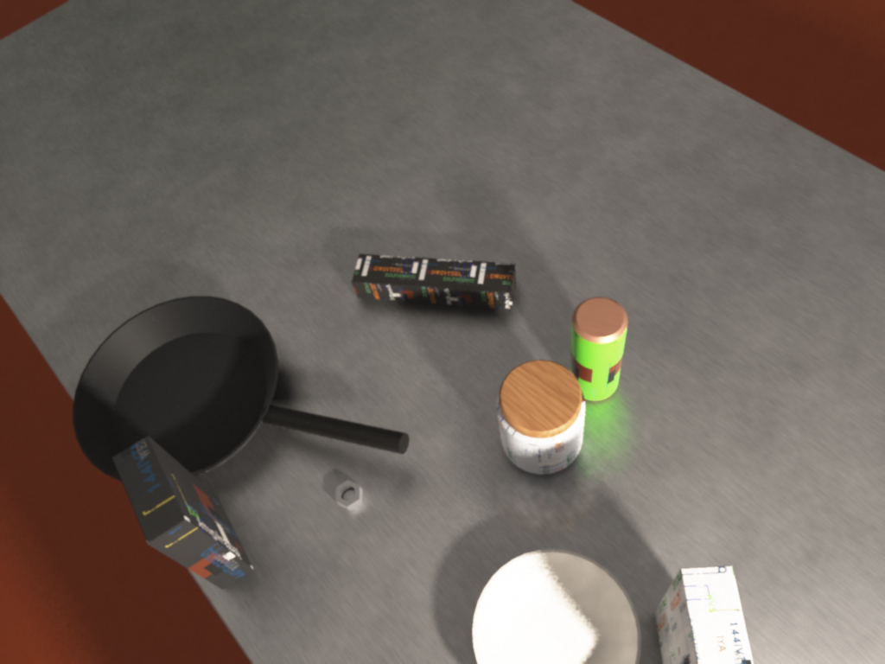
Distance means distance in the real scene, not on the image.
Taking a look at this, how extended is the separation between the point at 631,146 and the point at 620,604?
0.600 metres

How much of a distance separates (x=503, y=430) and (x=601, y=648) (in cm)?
21.9

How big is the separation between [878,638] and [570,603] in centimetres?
27.4

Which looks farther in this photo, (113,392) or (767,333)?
(113,392)

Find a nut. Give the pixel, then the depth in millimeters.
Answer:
[344,489], 813 millimeters

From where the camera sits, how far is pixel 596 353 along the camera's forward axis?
744 millimetres

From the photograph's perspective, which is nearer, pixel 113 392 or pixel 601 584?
pixel 601 584

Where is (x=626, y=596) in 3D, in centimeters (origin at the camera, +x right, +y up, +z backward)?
(16.8, -24.1, -69.4)

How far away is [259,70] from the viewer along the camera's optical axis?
3.931ft

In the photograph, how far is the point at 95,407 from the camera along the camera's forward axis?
34.84 inches

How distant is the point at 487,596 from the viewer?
0.714 meters

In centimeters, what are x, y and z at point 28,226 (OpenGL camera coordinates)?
(-59.0, 15.0, -108.4)

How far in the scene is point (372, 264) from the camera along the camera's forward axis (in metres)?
0.928

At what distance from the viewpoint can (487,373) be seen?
2.861 feet

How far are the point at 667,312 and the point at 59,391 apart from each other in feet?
5.040

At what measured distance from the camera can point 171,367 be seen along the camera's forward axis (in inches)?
36.44

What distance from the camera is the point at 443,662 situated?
0.720 meters

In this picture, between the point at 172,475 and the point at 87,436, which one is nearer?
the point at 172,475
